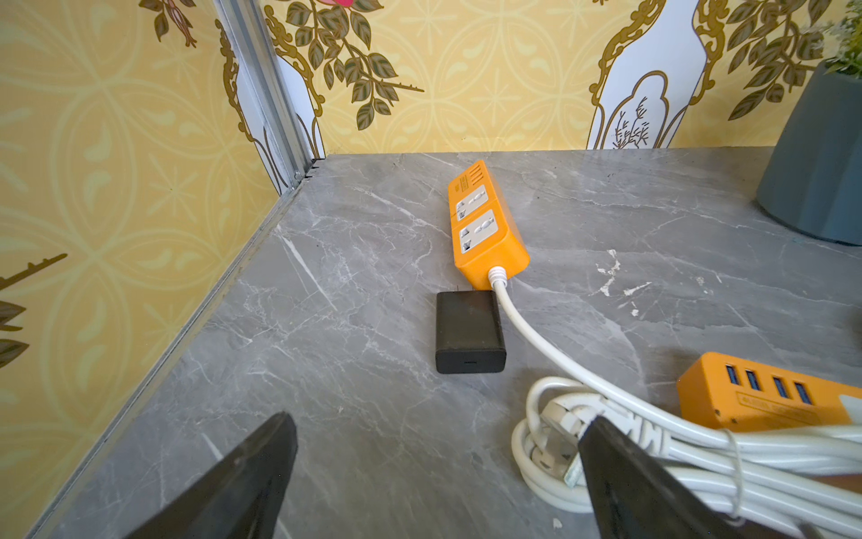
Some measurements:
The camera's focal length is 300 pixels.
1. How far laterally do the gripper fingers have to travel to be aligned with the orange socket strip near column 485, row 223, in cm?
Right: 4.3 cm.
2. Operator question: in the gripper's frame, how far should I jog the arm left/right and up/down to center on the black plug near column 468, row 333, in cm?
Right: 2.4 cm, down: 4.7 cm.
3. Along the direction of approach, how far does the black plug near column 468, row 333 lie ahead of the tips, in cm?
10.1 cm.
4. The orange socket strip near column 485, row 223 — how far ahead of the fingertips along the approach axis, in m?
0.174 m.
